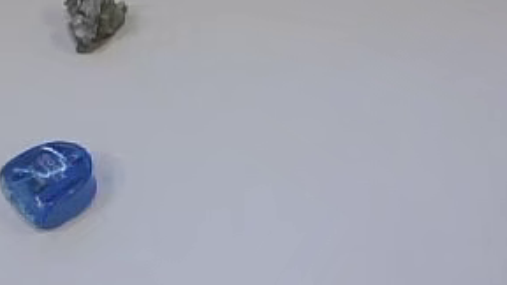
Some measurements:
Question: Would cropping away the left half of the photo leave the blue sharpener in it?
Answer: No.

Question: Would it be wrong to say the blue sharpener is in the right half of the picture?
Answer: Yes.

